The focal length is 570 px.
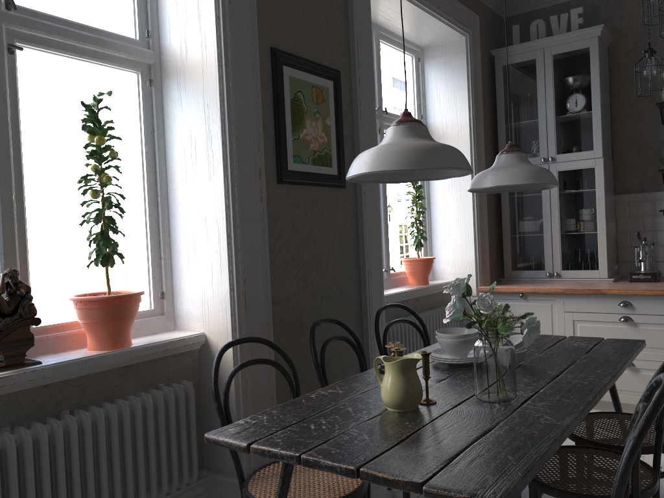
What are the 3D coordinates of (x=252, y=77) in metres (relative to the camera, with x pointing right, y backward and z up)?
(-0.45, -2.46, 0.73)

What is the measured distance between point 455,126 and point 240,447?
342 cm

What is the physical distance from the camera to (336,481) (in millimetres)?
1987

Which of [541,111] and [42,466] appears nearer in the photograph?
[42,466]

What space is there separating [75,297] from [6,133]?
62cm

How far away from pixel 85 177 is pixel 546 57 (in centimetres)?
361

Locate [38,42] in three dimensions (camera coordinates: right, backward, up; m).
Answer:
(-1.19, -2.14, 0.77)

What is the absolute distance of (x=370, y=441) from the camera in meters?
1.55

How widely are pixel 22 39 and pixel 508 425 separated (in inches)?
83.8

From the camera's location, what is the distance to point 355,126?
3120mm

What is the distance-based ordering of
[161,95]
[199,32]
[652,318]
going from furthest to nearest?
[652,318] → [161,95] → [199,32]

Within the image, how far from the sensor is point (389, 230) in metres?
11.0

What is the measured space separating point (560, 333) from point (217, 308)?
8.67ft

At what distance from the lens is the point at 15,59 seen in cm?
207

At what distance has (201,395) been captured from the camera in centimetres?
249

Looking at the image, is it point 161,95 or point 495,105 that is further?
point 495,105

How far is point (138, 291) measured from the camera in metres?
2.26

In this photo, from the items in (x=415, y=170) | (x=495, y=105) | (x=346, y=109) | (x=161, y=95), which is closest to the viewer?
(x=415, y=170)

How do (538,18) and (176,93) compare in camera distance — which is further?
(538,18)

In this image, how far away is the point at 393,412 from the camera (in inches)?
70.7

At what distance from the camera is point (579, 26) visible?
14.6 ft

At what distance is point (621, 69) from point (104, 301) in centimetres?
421

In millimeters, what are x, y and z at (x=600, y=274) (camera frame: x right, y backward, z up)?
(1830, -4319, -193)
